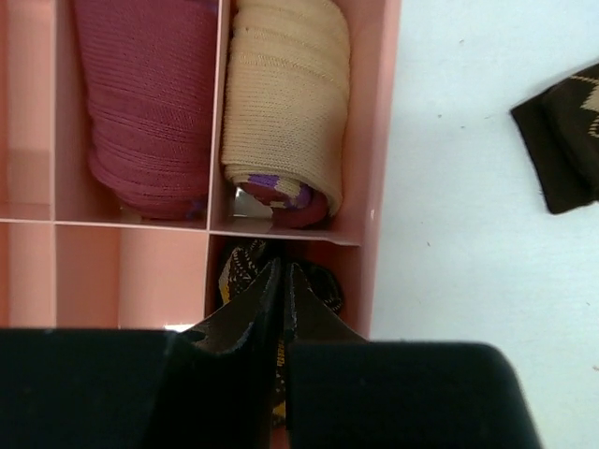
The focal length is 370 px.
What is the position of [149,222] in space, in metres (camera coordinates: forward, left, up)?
(0.164, 0.067, 0.002)

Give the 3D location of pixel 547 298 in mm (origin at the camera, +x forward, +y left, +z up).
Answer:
(234, -161, -47)

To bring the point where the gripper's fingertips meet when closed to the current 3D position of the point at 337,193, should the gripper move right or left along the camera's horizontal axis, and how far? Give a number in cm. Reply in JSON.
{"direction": "right", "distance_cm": 2.3}

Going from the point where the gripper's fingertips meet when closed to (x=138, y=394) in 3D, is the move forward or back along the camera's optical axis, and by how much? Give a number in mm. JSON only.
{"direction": "back", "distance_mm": 118}

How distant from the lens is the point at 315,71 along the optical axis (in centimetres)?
14.7

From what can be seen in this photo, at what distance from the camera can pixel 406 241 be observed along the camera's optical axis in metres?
0.222

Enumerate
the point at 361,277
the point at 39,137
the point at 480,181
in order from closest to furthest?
the point at 361,277
the point at 39,137
the point at 480,181

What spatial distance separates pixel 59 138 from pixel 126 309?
10.8cm

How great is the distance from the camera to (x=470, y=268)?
227mm

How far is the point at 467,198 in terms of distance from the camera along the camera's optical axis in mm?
222

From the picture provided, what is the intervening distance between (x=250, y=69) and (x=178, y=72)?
1.13 inches

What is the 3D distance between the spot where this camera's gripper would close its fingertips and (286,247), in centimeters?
3.9

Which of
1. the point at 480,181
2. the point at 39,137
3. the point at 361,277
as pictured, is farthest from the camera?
the point at 480,181

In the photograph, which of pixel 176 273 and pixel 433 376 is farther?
pixel 176 273

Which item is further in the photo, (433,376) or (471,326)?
(471,326)

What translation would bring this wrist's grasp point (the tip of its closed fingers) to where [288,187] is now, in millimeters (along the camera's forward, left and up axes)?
(0, -2, 34)

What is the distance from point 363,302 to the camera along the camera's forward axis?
13.9cm

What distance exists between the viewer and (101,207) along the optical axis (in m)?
0.168

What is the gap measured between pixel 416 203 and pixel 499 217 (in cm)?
5.5

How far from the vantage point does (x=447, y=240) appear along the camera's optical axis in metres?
0.224

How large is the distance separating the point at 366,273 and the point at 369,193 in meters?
0.030

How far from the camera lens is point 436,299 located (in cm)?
22.8

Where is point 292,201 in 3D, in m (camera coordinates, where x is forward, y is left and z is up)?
(0.157, 0.002, 0.011)

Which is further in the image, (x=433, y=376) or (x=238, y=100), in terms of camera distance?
(x=238, y=100)

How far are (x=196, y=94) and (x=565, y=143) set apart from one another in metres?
0.215

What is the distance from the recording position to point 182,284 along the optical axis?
0.693 feet

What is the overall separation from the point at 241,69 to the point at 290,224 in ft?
0.224
